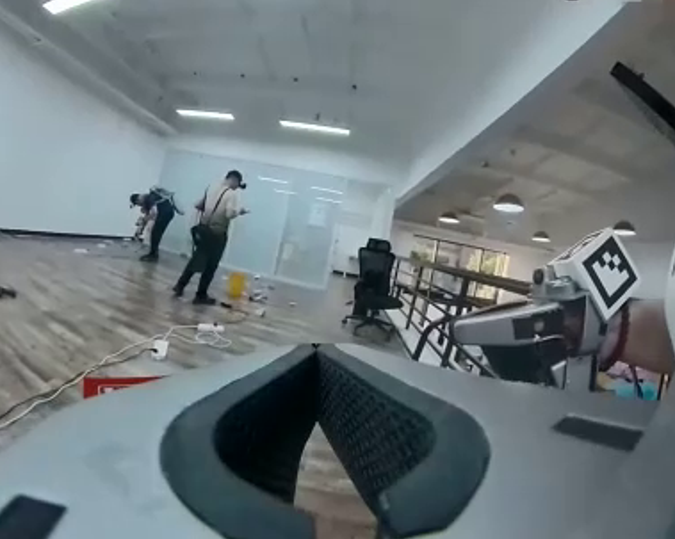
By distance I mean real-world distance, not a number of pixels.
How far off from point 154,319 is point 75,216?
3.564 metres

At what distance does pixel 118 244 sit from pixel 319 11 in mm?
5362

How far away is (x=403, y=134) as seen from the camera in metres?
5.168

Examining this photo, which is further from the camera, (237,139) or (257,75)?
(237,139)

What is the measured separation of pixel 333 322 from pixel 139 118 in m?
5.618

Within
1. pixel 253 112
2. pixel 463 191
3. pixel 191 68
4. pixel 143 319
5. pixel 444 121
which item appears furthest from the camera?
pixel 463 191

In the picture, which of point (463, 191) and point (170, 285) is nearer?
point (170, 285)

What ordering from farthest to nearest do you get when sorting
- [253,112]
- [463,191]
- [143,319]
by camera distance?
1. [463,191]
2. [253,112]
3. [143,319]

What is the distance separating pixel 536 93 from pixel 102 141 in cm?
615.9

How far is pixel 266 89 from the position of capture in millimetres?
4136

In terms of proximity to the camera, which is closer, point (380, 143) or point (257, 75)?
point (257, 75)

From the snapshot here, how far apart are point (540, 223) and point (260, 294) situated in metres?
6.873

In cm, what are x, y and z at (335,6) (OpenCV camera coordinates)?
(5.1, -305.4, 224.6)

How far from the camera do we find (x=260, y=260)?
5.377 metres

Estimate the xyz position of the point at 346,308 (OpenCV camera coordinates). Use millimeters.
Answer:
(144, 625, 4359)

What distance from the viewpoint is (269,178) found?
5246 mm

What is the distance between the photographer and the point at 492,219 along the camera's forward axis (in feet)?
20.192

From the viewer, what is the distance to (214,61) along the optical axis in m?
3.486

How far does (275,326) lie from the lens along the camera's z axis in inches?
111.42

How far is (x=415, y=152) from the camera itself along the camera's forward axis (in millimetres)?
4515

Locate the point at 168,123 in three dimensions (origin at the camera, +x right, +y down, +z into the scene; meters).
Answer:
(-3.684, -3.066, 4.616)

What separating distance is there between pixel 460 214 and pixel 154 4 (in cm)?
726.2

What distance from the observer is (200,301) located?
9.539 ft
